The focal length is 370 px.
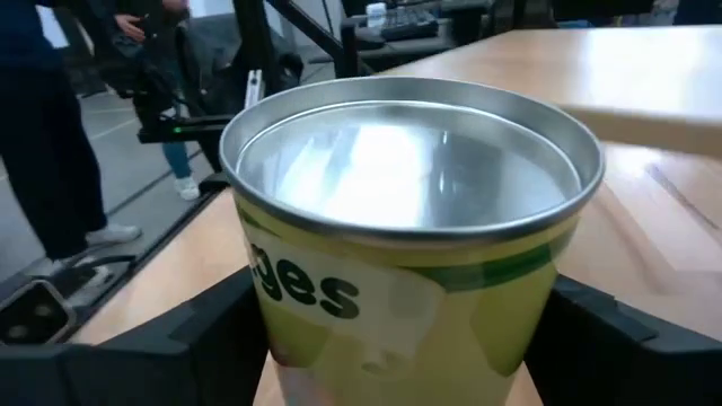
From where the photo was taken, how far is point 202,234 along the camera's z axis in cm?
37.2

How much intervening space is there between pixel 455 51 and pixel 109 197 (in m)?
2.618

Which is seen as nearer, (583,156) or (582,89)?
(583,156)

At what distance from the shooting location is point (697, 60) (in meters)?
0.173

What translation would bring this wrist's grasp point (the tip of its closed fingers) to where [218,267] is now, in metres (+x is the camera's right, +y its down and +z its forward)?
(-0.133, 0.036, 0.211)

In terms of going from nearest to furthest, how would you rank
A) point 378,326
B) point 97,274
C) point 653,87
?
point 378,326
point 653,87
point 97,274

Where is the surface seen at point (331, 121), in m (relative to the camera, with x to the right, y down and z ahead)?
(-0.007, -0.021, 0.093)

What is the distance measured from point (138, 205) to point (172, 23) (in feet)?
4.720

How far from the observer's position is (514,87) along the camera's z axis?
166 mm

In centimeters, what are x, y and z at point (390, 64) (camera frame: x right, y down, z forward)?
(7.4, -32.1, 83.2)

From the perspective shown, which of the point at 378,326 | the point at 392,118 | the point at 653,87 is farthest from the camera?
the point at 653,87

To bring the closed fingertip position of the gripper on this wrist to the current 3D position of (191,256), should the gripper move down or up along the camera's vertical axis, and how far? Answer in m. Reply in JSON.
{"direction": "down", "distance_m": 0.029}

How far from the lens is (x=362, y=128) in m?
0.094

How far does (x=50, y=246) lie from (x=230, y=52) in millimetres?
1123

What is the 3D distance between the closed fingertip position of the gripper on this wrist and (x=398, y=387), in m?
0.046

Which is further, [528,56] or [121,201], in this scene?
[121,201]

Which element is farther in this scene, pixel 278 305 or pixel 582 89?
pixel 582 89

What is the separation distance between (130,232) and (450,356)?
2252 mm

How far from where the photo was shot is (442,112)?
9.6 centimetres

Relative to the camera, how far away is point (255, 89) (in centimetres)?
55.0

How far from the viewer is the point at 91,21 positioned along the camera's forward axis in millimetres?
564

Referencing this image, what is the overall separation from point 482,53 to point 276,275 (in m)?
0.241

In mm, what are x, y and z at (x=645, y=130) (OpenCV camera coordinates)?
(96, -25, 121)

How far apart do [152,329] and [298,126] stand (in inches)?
2.08

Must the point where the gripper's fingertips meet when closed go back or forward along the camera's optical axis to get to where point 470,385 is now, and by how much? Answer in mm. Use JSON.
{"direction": "back", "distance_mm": 42}

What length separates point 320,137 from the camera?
89 mm

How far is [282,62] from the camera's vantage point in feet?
4.951
